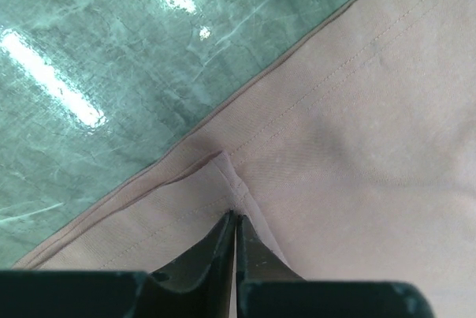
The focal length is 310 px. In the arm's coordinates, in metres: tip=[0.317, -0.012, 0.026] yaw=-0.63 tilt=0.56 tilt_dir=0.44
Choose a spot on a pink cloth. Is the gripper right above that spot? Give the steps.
Pink cloth: at (356, 152)
Spot straight below the gripper: (228, 207)
Offset right in the image: about 0.073 m
Offset up in the image: about 0.024 m
Image right, in the arm's axes = (cos(yaw), sin(yaw)) = (cos(-0.63), sin(-0.63)) = (0.808, -0.589)
Image up, in the arm's axes = (-sin(yaw), cos(yaw)) = (0.589, 0.808)
Move = offset right * image right + offset up * image up = 0.073 * (0.808, -0.589) + 0.024 * (0.589, 0.808) = (0.073, -0.024) m
Target = tip + move = (0.317, -0.012) + (0.073, -0.024) = (0.390, -0.036) m
Length of the move = sqrt(0.073^2 + (-0.024)^2) = 0.077 m
Lined up (within 0.02 m)? 0.077 >= 0.02, so no
